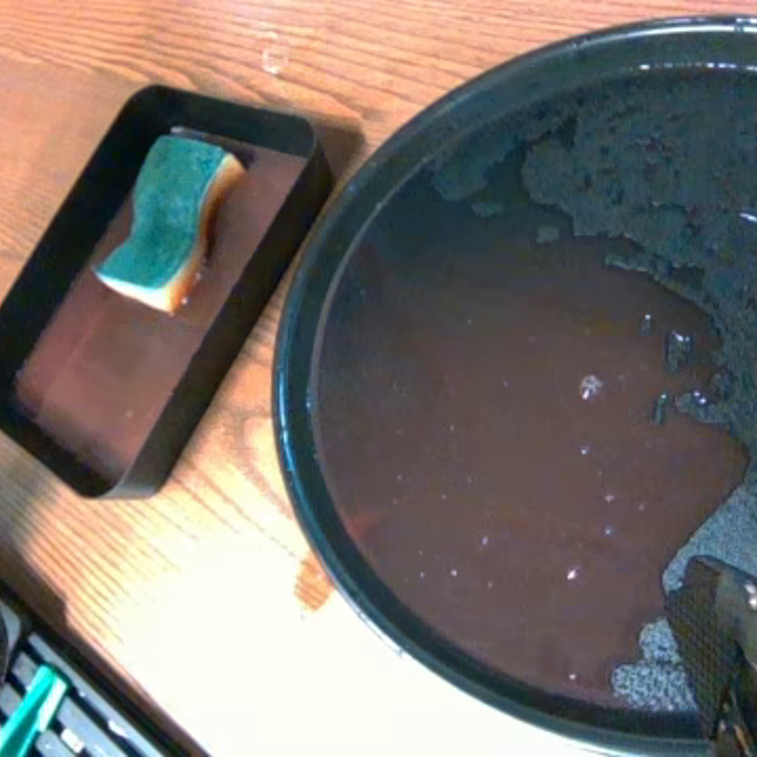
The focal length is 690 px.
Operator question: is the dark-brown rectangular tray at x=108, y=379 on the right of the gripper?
No.

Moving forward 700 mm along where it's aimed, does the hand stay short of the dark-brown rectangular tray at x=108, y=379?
No.

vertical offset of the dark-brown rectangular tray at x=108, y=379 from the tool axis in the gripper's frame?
Down by 128 mm.

